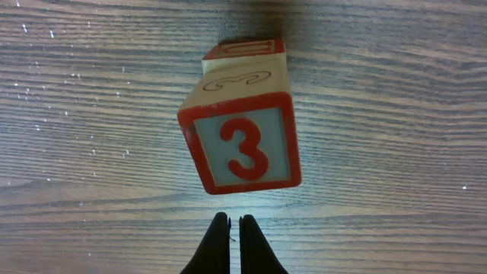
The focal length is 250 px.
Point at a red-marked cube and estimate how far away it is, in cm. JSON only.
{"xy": [236, 114], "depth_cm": 5.9}
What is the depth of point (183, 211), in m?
0.172
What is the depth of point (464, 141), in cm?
12.5
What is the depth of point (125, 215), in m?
0.180
